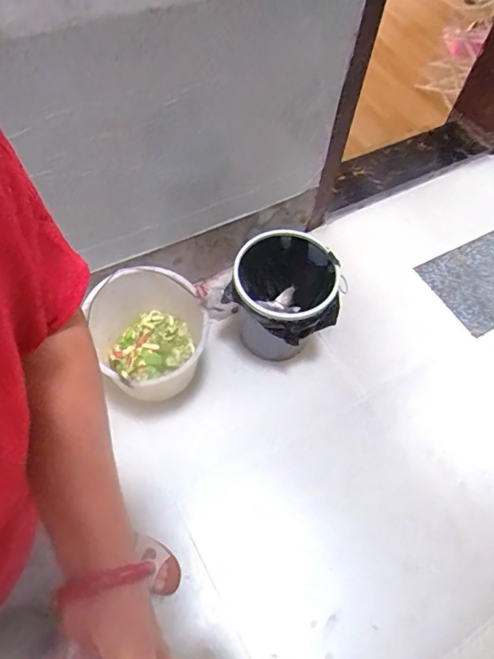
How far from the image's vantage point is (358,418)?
4.354 ft

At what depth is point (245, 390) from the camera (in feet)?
4.385

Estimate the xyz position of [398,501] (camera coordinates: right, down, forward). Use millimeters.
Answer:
(388, 442, 1198)

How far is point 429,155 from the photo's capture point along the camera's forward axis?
1521 mm

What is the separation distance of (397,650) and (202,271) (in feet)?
3.565

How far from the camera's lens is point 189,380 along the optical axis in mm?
1327

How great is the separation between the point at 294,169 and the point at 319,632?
3.678 ft

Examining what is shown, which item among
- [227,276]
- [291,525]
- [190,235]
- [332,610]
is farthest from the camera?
[227,276]

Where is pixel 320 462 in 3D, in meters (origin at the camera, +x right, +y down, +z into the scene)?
(0.199, 0.361, 1.266)

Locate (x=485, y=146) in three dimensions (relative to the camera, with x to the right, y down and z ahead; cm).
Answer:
(74.8, -57.6, 146.8)

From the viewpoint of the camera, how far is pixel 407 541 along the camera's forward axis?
114.5cm

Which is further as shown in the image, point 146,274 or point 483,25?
point 483,25

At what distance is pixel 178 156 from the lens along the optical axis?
3.988 ft

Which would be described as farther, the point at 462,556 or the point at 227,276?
the point at 227,276

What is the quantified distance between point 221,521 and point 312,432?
35.0 centimetres

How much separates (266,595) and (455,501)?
0.534 m

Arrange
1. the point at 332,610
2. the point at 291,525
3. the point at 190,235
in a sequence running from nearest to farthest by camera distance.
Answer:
the point at 332,610 → the point at 291,525 → the point at 190,235

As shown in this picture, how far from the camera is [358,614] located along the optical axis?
1.054 meters

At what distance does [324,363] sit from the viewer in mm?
1390

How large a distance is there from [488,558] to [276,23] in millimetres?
1325

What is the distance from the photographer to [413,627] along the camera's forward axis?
1.034 m

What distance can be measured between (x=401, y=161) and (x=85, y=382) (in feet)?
4.804

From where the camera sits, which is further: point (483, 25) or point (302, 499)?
point (483, 25)
